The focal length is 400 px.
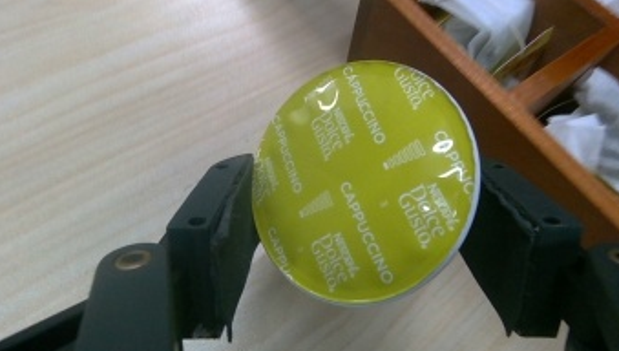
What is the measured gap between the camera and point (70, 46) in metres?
0.174

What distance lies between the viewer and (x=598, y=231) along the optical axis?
108 millimetres

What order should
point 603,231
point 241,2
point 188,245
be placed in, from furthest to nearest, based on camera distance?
point 241,2 → point 603,231 → point 188,245

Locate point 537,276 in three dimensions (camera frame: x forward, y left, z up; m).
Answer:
(0.070, -0.041, -0.018)

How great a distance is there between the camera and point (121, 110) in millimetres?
164

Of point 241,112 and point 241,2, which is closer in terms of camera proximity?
point 241,112

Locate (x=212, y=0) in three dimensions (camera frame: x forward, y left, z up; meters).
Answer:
(0.192, 0.048, 0.086)

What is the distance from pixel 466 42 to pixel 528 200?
0.273 ft

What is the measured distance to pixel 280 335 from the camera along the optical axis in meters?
0.134

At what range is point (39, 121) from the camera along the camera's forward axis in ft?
0.520

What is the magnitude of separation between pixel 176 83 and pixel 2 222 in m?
0.081

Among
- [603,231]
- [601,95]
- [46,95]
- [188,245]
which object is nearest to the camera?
[188,245]

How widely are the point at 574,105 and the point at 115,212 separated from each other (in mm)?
171

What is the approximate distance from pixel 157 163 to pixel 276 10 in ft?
0.315

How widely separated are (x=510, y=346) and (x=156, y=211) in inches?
5.31

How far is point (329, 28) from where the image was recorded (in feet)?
0.627

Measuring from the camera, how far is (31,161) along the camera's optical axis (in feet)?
0.498

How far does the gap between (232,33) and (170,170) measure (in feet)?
0.242

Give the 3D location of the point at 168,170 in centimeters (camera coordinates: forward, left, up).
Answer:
(15.5, 5.4, 0.2)

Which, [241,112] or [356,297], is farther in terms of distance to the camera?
[241,112]

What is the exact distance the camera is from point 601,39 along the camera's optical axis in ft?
0.428

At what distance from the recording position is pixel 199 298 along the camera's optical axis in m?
0.072

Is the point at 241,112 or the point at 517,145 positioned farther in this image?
the point at 241,112
